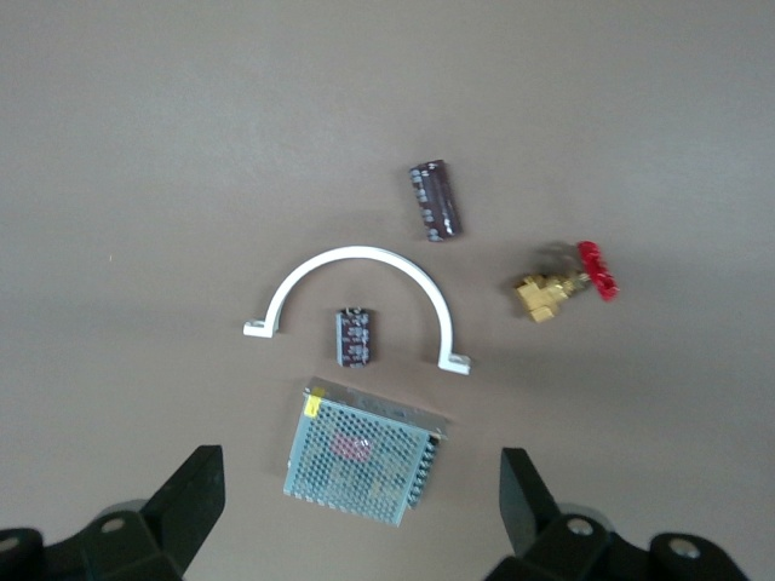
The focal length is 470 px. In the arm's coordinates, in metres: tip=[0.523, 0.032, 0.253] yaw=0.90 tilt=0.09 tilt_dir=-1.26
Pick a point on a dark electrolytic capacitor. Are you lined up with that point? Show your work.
Dark electrolytic capacitor: at (429, 176)
Going straight down, the gripper lands at: (395, 316)
Error right in the picture ≈ 0.030 m
Error up in the picture ≈ 0.120 m
Picture right, in the arm's axes = (cos(yaw), sin(yaw)) = (cos(0.90), sin(0.90)) = (0.622, 0.783)
Picture up, in the arm's axes = (-sin(yaw), cos(yaw)) = (-0.783, 0.622)
Move = error right × picture right + error up × picture up = 0.030 × (0.622, 0.783) + 0.120 × (-0.783, 0.622) = (-0.075, 0.098) m
Target = tip + move = (0.523, 0.032) + (-0.075, 0.098) = (0.448, 0.130) m
Length of the move = √((-0.075)² + 0.098²) = 0.123 m
Lined up (within 0.02 m)? 0.123 ≥ 0.02, so no
